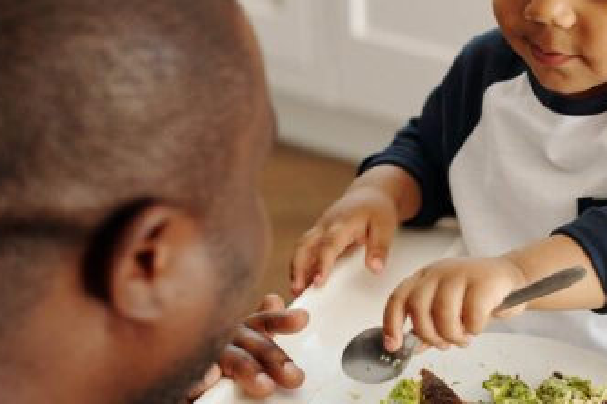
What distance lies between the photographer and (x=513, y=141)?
54.5 inches

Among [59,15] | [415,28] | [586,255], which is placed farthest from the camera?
[415,28]

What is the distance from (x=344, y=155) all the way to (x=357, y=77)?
20cm

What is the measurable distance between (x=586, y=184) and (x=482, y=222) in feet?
0.30

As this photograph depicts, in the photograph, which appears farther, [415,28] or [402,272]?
[415,28]

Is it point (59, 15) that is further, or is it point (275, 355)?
point (275, 355)

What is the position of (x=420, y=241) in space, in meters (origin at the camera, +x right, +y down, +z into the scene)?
(0.09, 0.03, 1.44)

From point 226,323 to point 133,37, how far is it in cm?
19

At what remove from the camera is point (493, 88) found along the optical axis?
1.41 m

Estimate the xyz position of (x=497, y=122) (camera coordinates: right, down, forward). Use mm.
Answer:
(149, -61, 1398)

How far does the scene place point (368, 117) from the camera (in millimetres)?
3060

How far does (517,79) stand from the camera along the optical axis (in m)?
1.40

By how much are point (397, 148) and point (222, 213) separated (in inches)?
25.3

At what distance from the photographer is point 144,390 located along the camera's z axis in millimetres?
874

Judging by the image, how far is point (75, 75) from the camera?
2.44 ft

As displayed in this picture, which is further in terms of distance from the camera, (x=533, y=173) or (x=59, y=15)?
(x=533, y=173)

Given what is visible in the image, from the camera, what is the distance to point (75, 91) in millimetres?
744

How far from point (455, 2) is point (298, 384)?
1675 mm

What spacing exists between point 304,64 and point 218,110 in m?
2.25

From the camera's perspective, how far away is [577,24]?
4.23ft

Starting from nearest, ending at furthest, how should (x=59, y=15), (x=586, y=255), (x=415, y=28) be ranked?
(x=59, y=15) → (x=586, y=255) → (x=415, y=28)

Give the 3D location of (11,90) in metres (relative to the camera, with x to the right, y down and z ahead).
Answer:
(-0.12, -0.04, 0.74)

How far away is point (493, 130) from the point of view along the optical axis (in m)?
1.40
